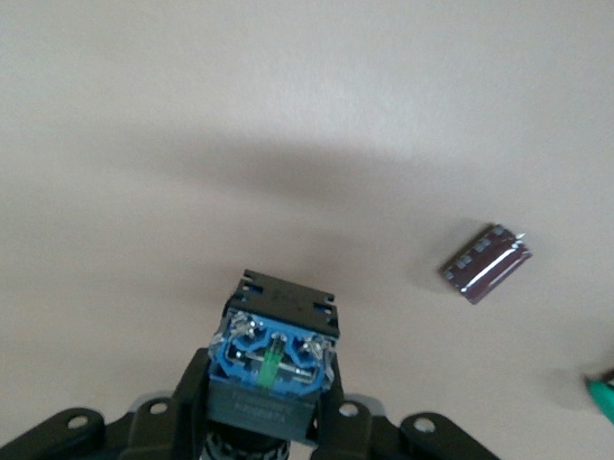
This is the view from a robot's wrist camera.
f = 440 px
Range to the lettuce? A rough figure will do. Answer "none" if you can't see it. none
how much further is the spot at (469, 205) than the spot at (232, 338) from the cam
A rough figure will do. 17 cm.
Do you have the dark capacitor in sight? Yep.
